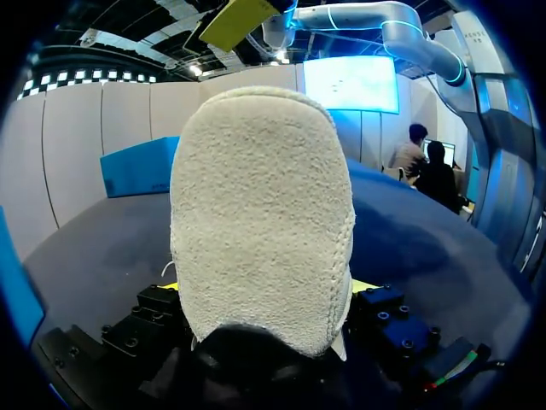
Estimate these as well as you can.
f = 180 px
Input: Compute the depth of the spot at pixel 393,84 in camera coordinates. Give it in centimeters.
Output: 115.9
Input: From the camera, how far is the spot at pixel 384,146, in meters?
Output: 1.702
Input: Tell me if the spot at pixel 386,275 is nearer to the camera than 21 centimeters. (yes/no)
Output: yes
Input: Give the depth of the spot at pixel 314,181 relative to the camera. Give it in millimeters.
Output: 49
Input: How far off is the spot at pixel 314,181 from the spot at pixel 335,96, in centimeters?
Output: 209.9
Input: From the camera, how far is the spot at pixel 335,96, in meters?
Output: 1.613
